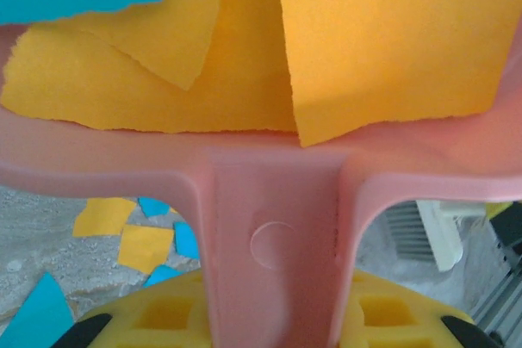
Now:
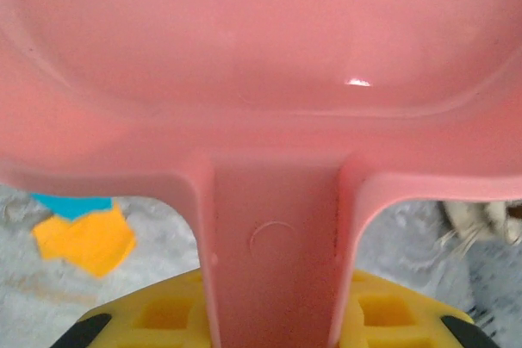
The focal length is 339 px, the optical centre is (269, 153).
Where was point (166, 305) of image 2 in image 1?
moved
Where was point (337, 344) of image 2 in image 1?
moved
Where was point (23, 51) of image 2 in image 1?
out of view
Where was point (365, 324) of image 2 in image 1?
moved
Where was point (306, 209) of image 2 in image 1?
moved
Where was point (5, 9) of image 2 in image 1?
out of view
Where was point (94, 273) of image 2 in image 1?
out of view
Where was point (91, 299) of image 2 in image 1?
out of view
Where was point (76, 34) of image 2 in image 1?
out of view
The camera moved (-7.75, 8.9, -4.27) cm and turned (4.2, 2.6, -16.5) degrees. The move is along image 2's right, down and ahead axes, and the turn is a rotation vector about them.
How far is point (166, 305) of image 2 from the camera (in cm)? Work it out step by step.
In image 1: it moved, so can't triangulate
Depth by eye ≈ 6.9 cm
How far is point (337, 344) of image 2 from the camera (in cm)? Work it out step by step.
In image 1: it moved, so can't triangulate
Depth by eye ≈ 5.9 cm
